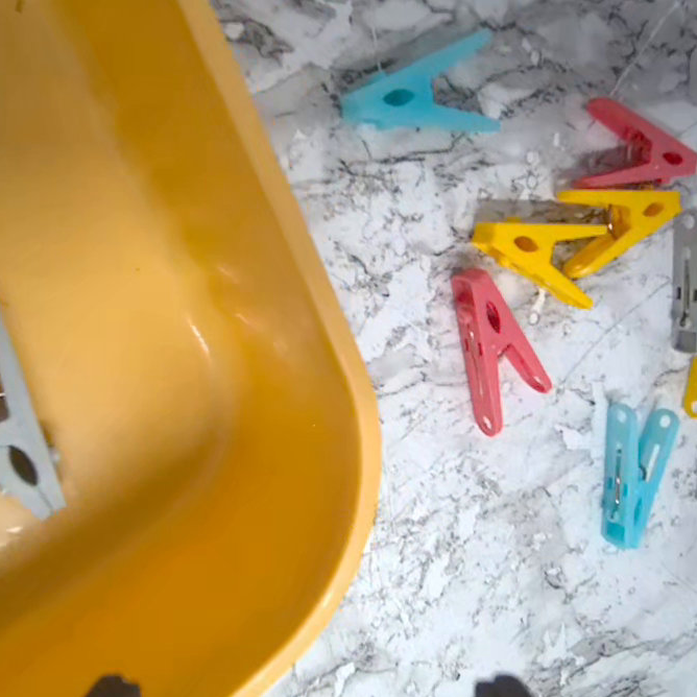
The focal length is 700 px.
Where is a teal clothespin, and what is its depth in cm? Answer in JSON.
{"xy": [639, 459], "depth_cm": 28.6}
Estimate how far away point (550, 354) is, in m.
0.26
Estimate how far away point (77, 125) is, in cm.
17.6
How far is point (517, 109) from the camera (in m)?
0.24
